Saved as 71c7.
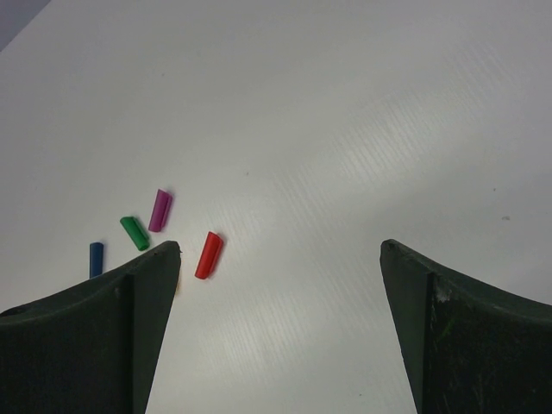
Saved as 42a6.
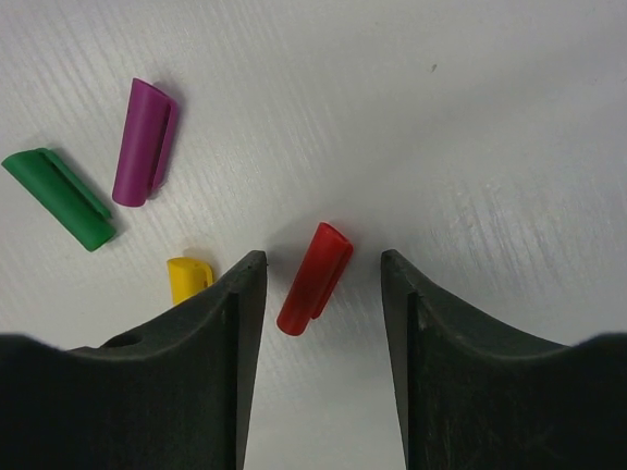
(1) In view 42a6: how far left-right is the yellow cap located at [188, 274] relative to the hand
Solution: Compared with the fingertips, the yellow cap located at [188, 274] sits off to the side by 46mm left.
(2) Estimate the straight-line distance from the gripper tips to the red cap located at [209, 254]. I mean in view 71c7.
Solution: The Euclidean distance from the gripper fingertips to the red cap located at [209, 254] is 161mm.
